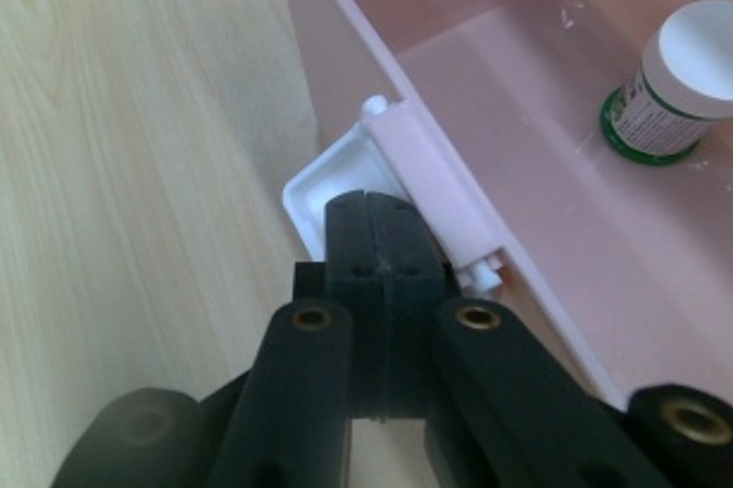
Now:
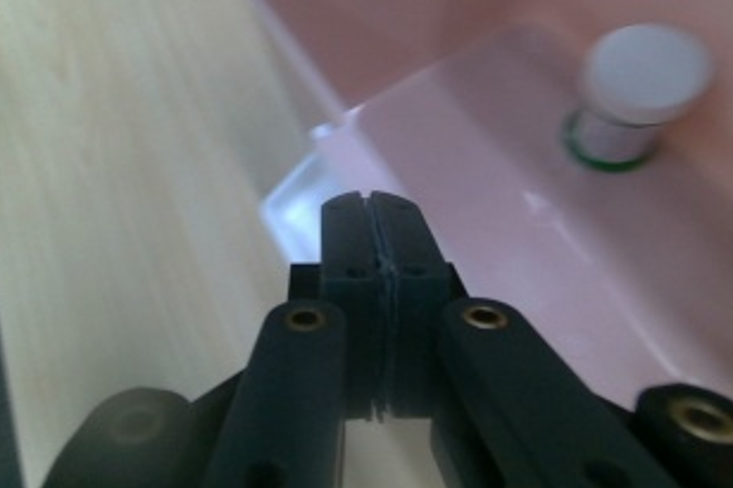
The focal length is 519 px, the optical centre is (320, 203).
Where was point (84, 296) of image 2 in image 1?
[45, 259]
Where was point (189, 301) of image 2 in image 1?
[168, 273]
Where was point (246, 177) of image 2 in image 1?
[240, 135]
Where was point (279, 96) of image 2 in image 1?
[283, 45]
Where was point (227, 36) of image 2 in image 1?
out of view
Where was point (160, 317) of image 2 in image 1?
[134, 289]
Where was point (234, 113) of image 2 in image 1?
[229, 59]
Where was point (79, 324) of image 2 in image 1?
[39, 291]
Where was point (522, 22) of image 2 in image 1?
out of view
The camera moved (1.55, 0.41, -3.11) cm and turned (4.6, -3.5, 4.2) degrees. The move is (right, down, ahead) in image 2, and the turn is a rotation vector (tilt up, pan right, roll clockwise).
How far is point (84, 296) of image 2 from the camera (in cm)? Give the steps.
Same point in image 1: (45, 259)
Lens distortion: small
With the camera's turn undone = (45, 259) rotated by (-4.6, 3.5, -4.2) degrees = (87, 318)
Disparity in y = 318 - 296 = 22 px
Pixels from centre = 318 - 203 = 115 px
Depth = (focal length * move down - pixels from centre * move ahead) / disparity = (519 * 0.41 - 115 * (-3.11)) / 22 = (212.79 - (-357.65)) / 22 = 570.44 / 22 = 25.9 cm
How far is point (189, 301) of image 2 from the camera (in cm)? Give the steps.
Same point in image 1: (168, 273)
Lens distortion: small
With the camera's turn undone = (168, 273) rotated by (-4.6, 3.5, -4.2) degrees = (207, 324)
Disparity in y = 324 - 301 = 23 px
Pixels from centre = 324 - 203 = 121 px
Depth = (focal length * move down - pixels from centre * move ahead) / disparity = (519 * 0.41 - 121 * (-3.11)) / 23 = (212.79 - (-376.31)) / 23 = 589.1 / 23 = 25.6 cm
